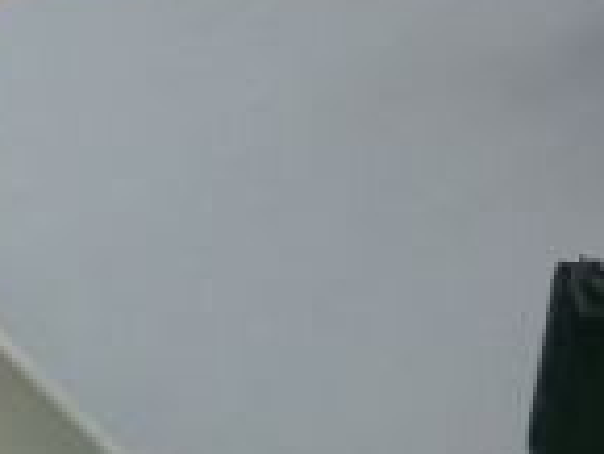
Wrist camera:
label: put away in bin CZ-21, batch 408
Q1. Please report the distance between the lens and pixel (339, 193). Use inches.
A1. 14.2

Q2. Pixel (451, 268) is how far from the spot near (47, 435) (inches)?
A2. 8.0

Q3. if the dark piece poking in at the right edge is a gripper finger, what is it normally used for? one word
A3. gripping

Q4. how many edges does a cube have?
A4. twelve edges

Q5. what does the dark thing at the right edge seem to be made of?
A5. maybe black plastic or rubber

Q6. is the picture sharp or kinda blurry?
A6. pretty blurry and soft

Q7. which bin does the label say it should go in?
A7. it should go in bin CZ-21.

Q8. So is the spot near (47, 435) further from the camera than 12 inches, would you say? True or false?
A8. False

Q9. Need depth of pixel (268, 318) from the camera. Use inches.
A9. 11.9

